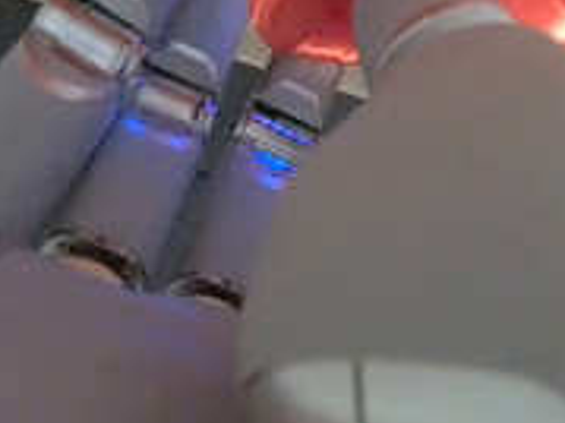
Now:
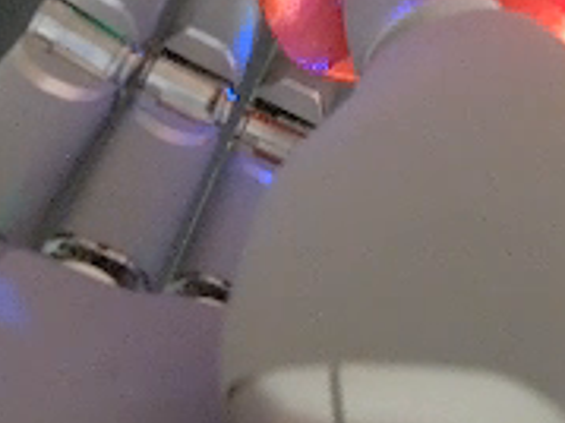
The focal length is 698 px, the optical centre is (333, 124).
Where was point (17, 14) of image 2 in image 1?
out of view
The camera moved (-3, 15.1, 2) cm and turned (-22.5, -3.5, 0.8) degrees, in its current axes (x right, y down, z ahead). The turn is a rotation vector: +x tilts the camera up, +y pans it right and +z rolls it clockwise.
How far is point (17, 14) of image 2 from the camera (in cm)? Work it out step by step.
Match in image 1: out of view, so can't triangulate
Depth by eye: about 69.0 cm
